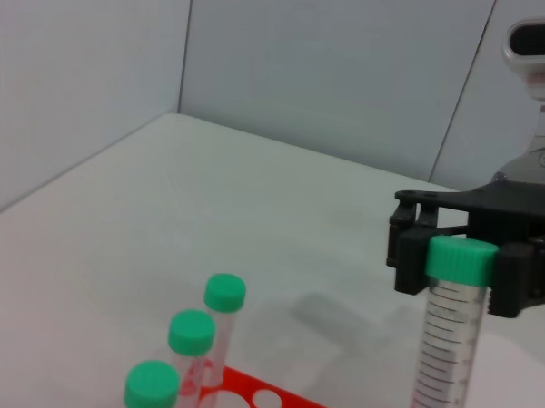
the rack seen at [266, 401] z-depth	30 cm.
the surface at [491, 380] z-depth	44 cm.
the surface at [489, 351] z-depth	47 cm.
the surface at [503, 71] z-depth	70 cm.
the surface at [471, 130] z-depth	74 cm.
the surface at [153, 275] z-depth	46 cm.
